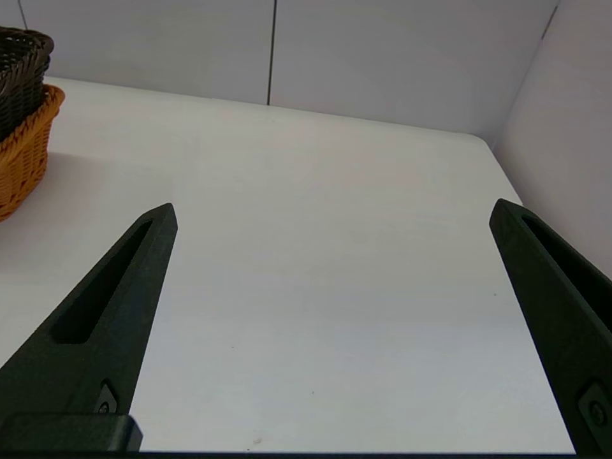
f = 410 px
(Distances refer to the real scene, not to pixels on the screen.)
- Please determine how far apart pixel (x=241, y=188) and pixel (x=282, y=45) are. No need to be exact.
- 0.28 m
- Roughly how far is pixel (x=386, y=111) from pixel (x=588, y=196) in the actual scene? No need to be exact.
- 0.34 m
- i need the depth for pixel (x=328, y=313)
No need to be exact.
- 0.38 m
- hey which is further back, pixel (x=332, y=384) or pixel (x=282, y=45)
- pixel (x=282, y=45)
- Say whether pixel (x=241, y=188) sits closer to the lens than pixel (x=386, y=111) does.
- yes
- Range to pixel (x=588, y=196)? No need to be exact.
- 0.49 m
